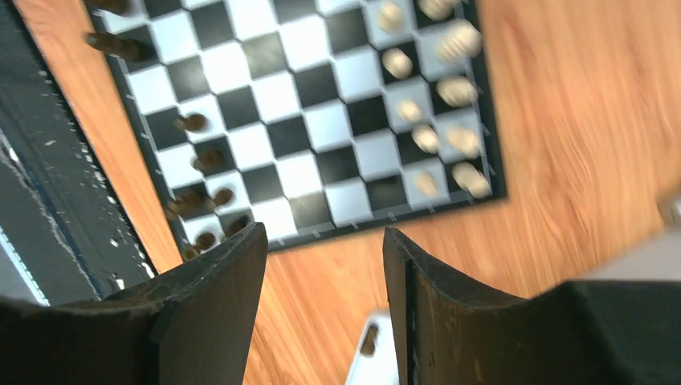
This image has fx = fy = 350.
What distance is the dark pawn at <107, 43> from the camera at? 233 mm
Along the approach vector, what's the offset from the TCP to the board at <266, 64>? 159 mm
Is the dark pawn at <107, 43> located on the left relative to the gripper in this image? Write 1 for yes and 0 for no. 1
What's the lateral misalignment of the board relative to the jaws? left 48 mm
